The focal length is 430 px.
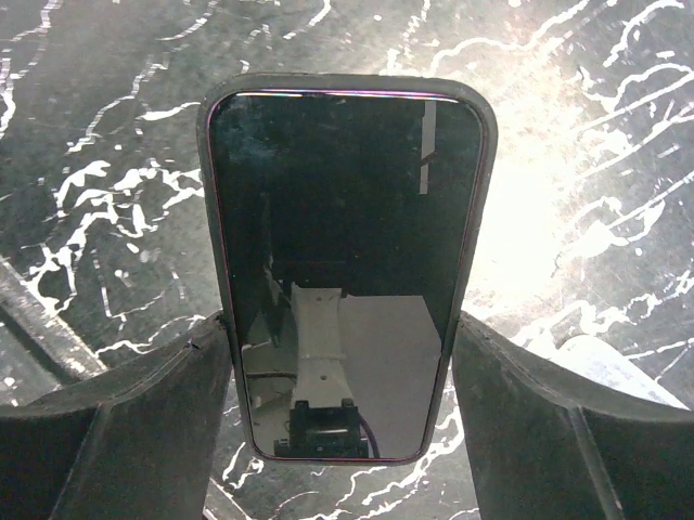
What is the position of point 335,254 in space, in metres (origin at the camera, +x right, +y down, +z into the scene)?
(-0.003, -0.003, 0.121)

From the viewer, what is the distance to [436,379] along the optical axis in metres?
0.145

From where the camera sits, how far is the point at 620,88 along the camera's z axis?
7.84 inches

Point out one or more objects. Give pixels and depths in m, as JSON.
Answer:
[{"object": "phone case", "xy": [347, 82], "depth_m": 0.099}]

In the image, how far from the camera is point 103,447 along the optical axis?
6.6cm

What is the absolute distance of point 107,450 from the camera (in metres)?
0.067

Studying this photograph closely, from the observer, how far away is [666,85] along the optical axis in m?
0.198

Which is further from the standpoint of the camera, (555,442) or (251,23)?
(251,23)

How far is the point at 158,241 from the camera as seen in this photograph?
0.226 meters

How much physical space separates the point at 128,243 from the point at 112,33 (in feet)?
0.344

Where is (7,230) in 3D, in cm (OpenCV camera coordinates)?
(-18.7, -1.9, 23.0)

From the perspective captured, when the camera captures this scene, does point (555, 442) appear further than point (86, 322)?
No

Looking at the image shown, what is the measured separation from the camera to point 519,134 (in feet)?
0.675

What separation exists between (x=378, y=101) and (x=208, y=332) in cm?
7.6

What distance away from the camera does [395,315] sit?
0.131 meters

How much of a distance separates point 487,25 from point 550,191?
84mm

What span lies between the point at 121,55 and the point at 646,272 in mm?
286

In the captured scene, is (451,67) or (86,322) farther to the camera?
(86,322)
